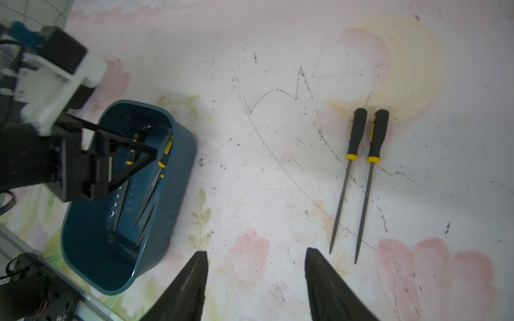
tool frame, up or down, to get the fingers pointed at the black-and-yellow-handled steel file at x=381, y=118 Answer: up
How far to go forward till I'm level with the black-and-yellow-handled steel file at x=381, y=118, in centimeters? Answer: 15.2 centimeters
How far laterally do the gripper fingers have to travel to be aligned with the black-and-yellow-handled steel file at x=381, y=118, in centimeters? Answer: right: 15.1 centimeters
